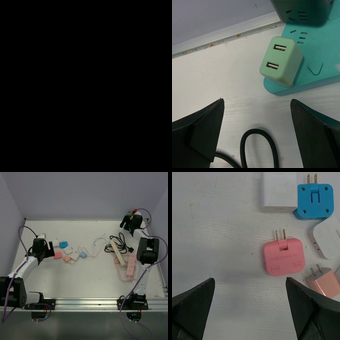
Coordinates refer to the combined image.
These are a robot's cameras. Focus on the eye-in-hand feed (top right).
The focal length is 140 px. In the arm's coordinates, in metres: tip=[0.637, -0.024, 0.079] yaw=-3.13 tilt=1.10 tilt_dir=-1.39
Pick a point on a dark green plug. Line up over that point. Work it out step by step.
Dark green plug: pixel (301, 12)
Going straight down, the gripper lands at: (269, 105)
Gap right in the picture ≈ 0.051 m
Gap up in the picture ≈ 0.091 m
Picture right, in the arm's axes = (cos(yaw), sin(yaw)) = (cos(-3.13), sin(-3.13)) = (-1.000, -0.012)
Picture up, in the arm's axes = (-sin(yaw), cos(yaw)) = (0.012, -1.000)
Move = gap right × picture right + gap up × picture up = 0.051 × (-1.000, -0.012) + 0.091 × (0.012, -1.000) = (-0.050, -0.092) m
Target = tip + move = (0.637, -0.024) + (-0.050, -0.092) = (0.587, -0.116) m
Length of the move = √((-0.050)² + (-0.092)²) = 0.105 m
Lined up to begin with (within 0.02 m)? 0.105 ≥ 0.02, so no
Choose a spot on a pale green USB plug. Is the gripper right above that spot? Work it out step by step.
Pale green USB plug: pixel (281, 61)
Going straight down, the gripper lands at: (269, 105)
Gap right in the picture ≈ 0.031 m
Gap up in the picture ≈ 0.034 m
Picture right, in the arm's axes = (cos(yaw), sin(yaw)) = (cos(-3.13), sin(-3.13)) = (-1.000, -0.012)
Picture up, in the arm's axes = (-sin(yaw), cos(yaw)) = (0.012, -1.000)
Move = gap right × picture right + gap up × picture up = 0.031 × (-1.000, -0.012) + 0.034 × (0.012, -1.000) = (-0.031, -0.034) m
Target = tip + move = (0.637, -0.024) + (-0.031, -0.034) = (0.606, -0.058) m
Length of the move = √((-0.031)² + (-0.034)²) = 0.046 m
Lined up (within 0.02 m)? 0.046 ≥ 0.02, so no
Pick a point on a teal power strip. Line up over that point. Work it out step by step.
Teal power strip: pixel (332, 52)
Going straight down, the gripper lands at: (269, 105)
Gap right in the picture ≈ 0.081 m
Gap up in the picture ≈ 0.052 m
Picture right, in the arm's axes = (cos(yaw), sin(yaw)) = (cos(-3.13), sin(-3.13)) = (-1.000, -0.012)
Picture up, in the arm's axes = (-sin(yaw), cos(yaw)) = (0.012, -1.000)
Move = gap right × picture right + gap up × picture up = 0.081 × (-1.000, -0.012) + 0.052 × (0.012, -1.000) = (-0.080, -0.053) m
Target = tip + move = (0.637, -0.024) + (-0.080, -0.053) = (0.557, -0.077) m
Length of the move = √((-0.080)² + (-0.053)²) = 0.096 m
Lined up to begin with (within 0.02 m)? 0.096 ≥ 0.02, so no
